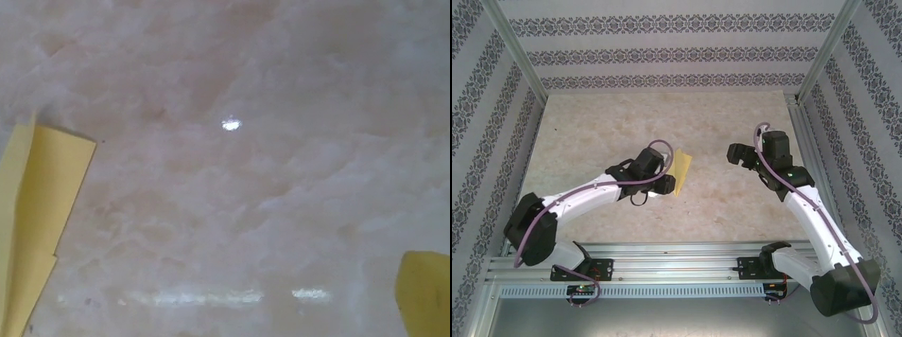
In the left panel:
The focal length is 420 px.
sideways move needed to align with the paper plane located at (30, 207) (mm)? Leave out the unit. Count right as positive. -138
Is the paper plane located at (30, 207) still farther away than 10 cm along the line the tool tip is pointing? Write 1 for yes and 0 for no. 1
